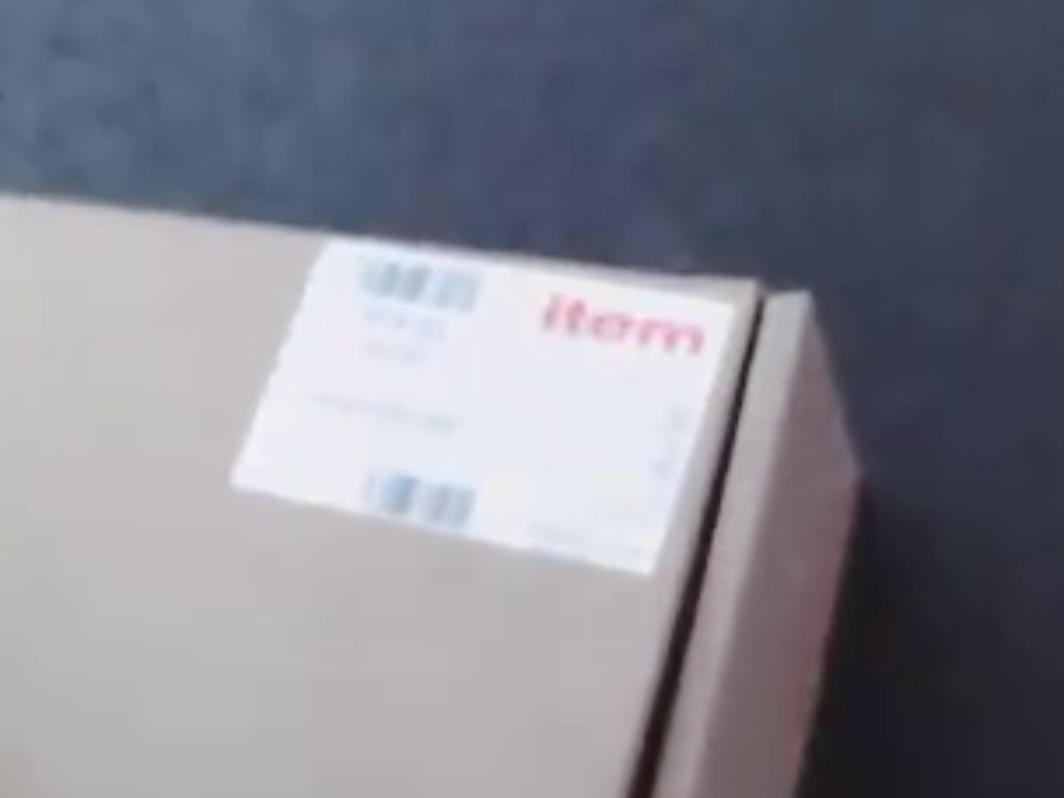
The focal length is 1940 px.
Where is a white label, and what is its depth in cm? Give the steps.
Location: (484, 393)
Opposite edges: (459, 535), (516, 264)
Span in the image = sqrt((516 - 459)**2 + (535 - 264)**2) = 277 px
Physical span ~ 4.4 cm
Depth = focal length * physical span / span in the image = 1940 * 4.4 / 277 = 30.8 cm
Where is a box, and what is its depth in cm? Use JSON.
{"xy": [309, 652], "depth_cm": 28.3}
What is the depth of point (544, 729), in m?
0.269
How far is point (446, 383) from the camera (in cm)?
29.5
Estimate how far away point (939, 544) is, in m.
0.364
